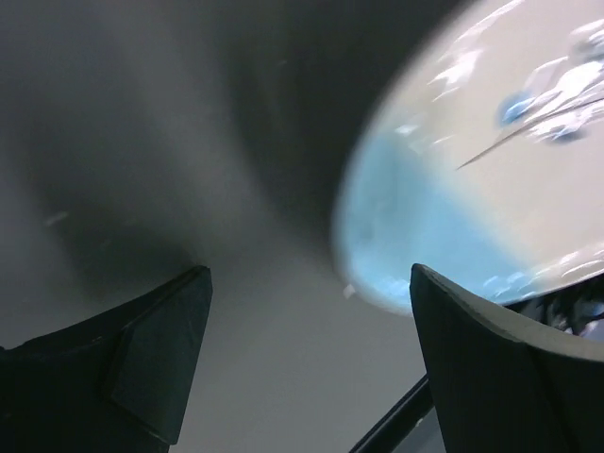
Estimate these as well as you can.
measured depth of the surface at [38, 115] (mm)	111
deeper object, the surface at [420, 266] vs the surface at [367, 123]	surface at [367, 123]
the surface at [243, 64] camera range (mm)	142
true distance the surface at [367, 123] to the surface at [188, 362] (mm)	135
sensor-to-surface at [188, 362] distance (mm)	122
